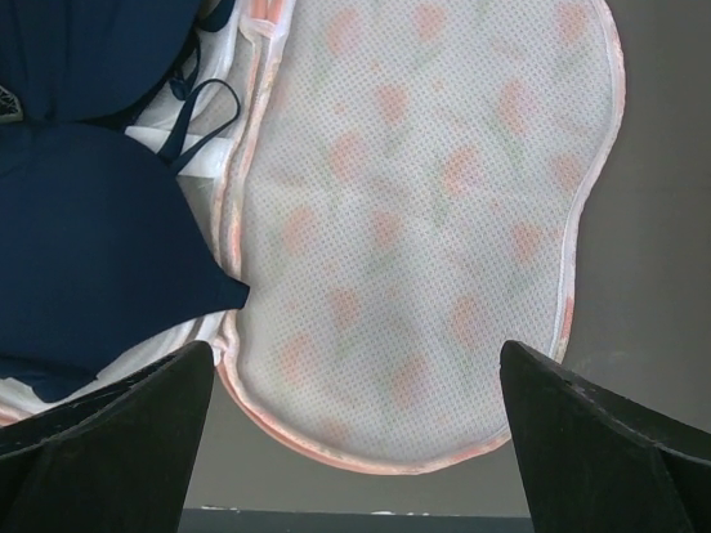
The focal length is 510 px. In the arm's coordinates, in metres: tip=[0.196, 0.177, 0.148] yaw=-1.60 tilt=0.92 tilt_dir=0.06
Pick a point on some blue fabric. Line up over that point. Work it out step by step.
Blue fabric: pixel (86, 259)
Where the gripper would land: (387, 330)
Error right in the picture ~ -0.156 m
Error up in the picture ~ 0.037 m
Picture right, in the arm's axes = (cos(yaw), sin(yaw)) = (cos(-1.60), sin(-1.60)) = (-0.029, -1.000)
Picture up, in the arm's axes = (-sin(yaw), cos(yaw)) = (1.000, -0.029)
Move = error right * picture right + error up * picture up = -0.156 * (-0.029, -1.000) + 0.037 * (1.000, -0.029) = (0.042, 0.155) m
Target = tip + move = (0.196, 0.177) + (0.042, 0.155) = (0.238, 0.332) m
Length of the move = sqrt(0.042**2 + 0.155**2) = 0.161 m
Lined up before the move (within 0.02 m)? 0.161 >= 0.02, so no
